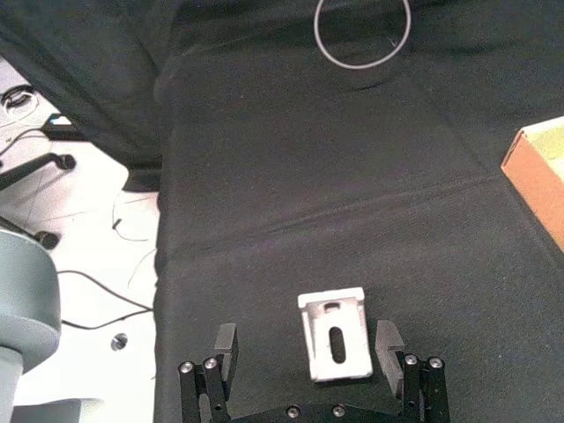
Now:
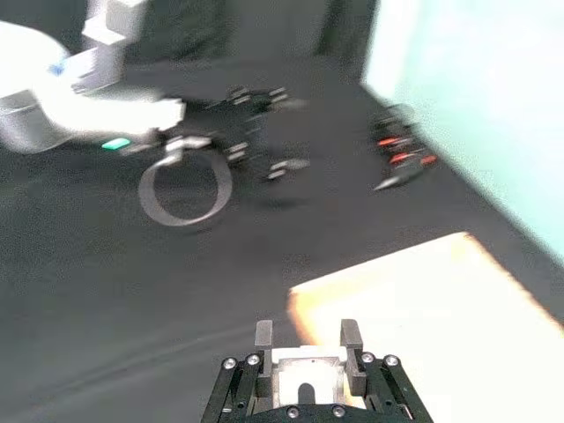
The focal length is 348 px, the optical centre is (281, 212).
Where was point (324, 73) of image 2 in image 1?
out of view
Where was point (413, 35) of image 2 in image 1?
out of view
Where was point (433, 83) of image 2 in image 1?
out of view
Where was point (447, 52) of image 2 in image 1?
out of view
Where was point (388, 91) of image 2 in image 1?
out of view
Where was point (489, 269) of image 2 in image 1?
out of view
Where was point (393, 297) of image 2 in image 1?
out of view
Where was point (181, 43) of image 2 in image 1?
out of view
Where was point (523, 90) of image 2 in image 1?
out of view
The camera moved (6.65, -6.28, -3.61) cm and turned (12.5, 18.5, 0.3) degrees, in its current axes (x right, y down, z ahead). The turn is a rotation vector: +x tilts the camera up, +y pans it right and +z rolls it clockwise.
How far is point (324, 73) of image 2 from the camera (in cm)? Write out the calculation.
In image 1: out of view, so can't triangulate
Depth ≈ 72.6 cm
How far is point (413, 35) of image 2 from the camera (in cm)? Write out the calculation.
In image 1: out of view, so can't triangulate
Depth ≈ 92.8 cm
